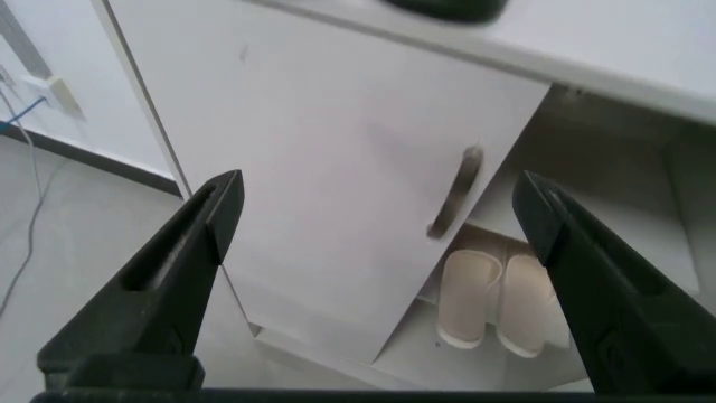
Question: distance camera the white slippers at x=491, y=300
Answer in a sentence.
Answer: The depth at the white slippers at x=491, y=300 is 22.4 inches.

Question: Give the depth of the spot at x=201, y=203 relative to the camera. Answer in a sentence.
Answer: The camera is separated from the spot at x=201, y=203 by 4.3 inches.

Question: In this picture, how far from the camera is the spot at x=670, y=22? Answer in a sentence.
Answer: The camera is separated from the spot at x=670, y=22 by 9.5 inches.

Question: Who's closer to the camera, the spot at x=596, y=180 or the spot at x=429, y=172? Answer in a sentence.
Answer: Looking at the spot at x=596, y=180 and the spot at x=429, y=172, what sits nearer the lens is the spot at x=429, y=172.

